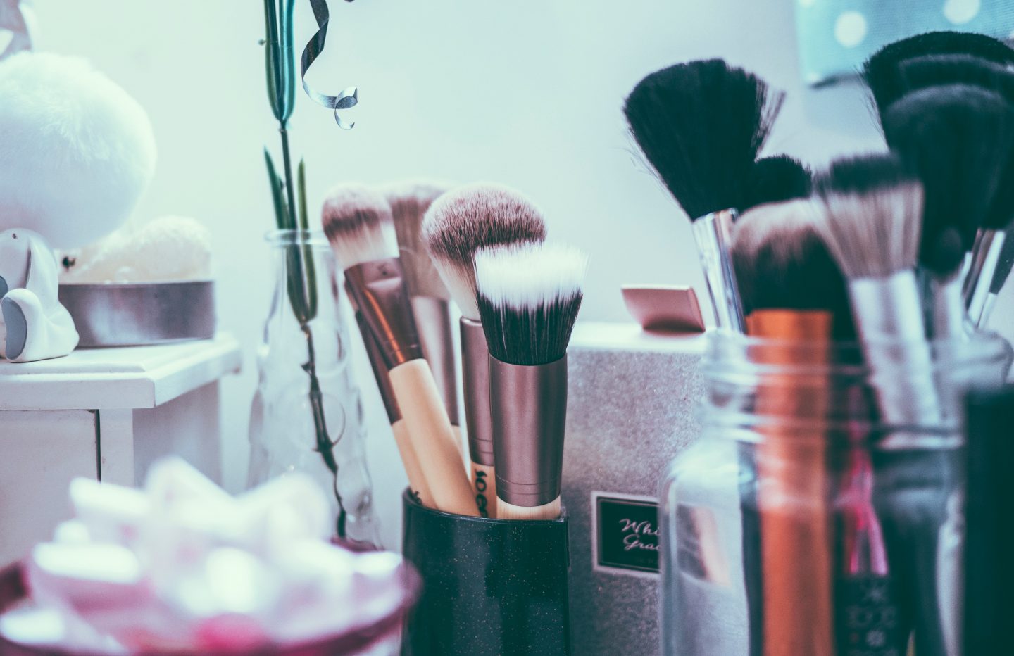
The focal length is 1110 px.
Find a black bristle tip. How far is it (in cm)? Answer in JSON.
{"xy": [703, 130], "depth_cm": 35.7}
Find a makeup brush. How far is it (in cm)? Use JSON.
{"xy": [396, 333], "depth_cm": 39.9}
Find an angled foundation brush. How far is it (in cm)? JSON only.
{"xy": [455, 268], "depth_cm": 38.3}
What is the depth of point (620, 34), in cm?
46.4
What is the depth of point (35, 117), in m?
0.401
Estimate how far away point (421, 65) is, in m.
0.493
